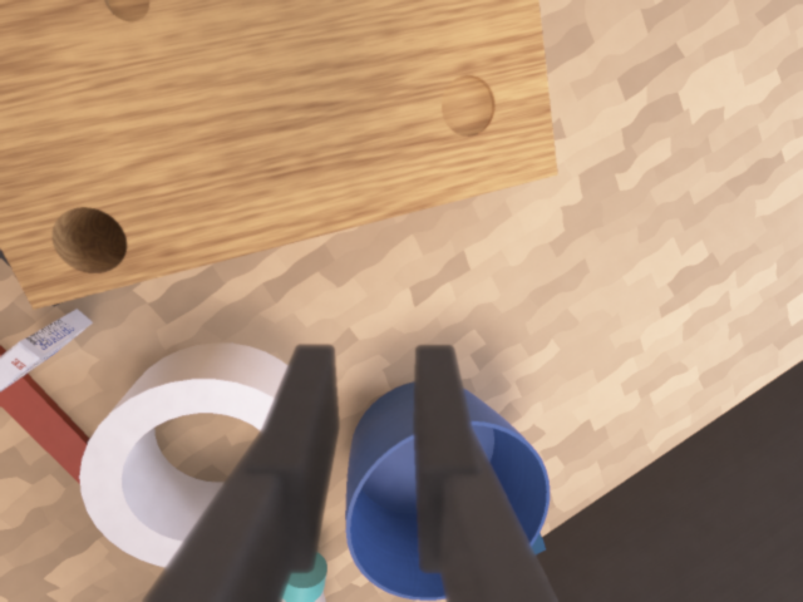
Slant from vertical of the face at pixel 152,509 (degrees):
0
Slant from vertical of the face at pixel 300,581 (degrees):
1
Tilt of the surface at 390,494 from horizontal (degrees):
0
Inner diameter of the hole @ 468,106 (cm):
2
